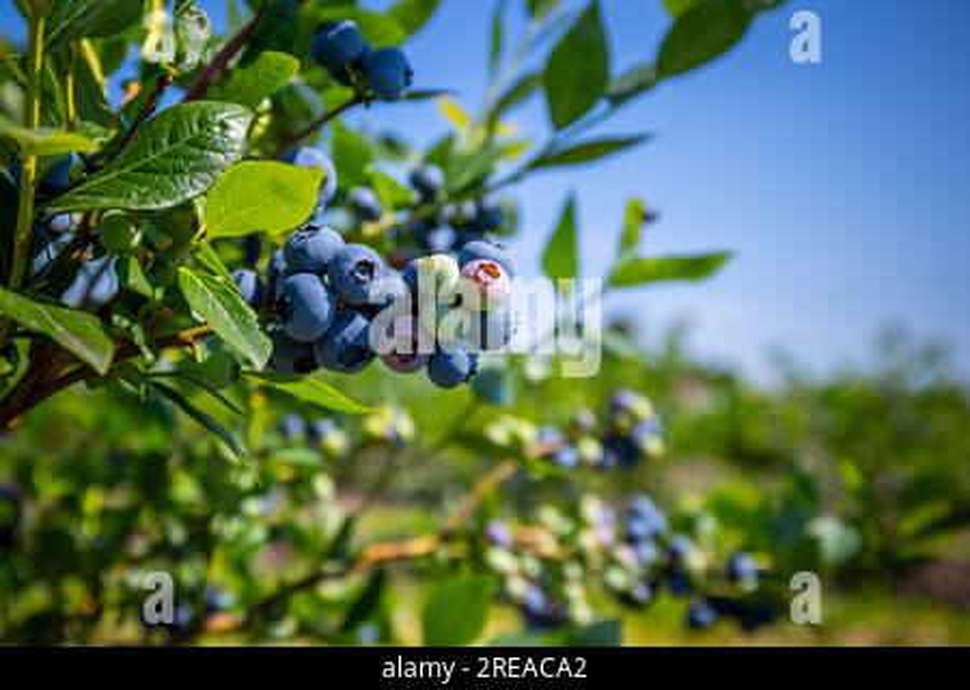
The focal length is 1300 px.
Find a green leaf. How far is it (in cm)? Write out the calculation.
Pixel: (164, 160)
Edges: (48, 210), (251, 115)
Span in pixels = √((251 - 48)² + (210 - 115)²) = 224 px
Real span ≈ 4.9 cm
Depth = focal length × real span / span in pixels = 1300 × 4.9 / 224 = 28.4 cm
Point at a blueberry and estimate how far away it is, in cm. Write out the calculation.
Pixel: (305, 307)
Edges: (302, 274), (307, 341)
Span in pixels = √((307 - 302)² + (341 - 274)²) = 67 px
Real span ≈ 1.5 cm
Depth = focal length × real span / span in pixels = 1300 × 1.5 / 67 = 29.1 cm
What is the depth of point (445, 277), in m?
0.298
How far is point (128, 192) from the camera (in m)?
0.284
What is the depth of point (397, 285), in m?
0.303
